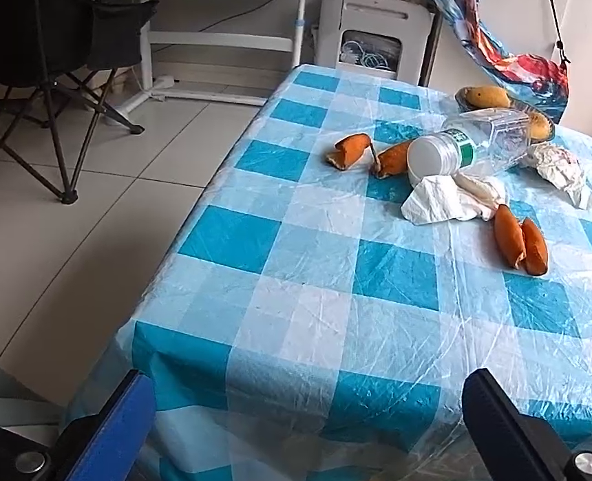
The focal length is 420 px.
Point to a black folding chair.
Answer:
(33,54)

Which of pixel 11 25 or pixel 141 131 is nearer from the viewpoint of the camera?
pixel 11 25

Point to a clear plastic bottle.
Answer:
(473, 143)

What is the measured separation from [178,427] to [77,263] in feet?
2.46

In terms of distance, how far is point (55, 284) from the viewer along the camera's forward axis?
0.80 metres

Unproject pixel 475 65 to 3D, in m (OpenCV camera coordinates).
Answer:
(0.598, -0.596, 1.255)

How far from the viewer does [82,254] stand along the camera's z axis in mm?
878

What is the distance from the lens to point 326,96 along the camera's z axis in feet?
1.66

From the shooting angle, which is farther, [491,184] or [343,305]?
[491,184]

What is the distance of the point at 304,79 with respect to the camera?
0.54 m

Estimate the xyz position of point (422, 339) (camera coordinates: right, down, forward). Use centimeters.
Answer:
(7.2, 5.6, 22.9)

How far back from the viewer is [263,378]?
0.21 m

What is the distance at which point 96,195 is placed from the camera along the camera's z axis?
1.05 meters

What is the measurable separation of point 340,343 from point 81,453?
0.545 feet

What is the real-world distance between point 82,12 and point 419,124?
83.2cm

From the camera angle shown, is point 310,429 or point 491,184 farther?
point 491,184

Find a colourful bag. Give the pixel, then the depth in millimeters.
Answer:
(508,54), 1173 millimeters

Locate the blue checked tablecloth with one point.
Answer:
[377, 294]

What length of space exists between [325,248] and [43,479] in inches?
9.32

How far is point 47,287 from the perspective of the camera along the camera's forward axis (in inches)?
31.06

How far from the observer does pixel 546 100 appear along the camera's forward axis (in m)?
1.19
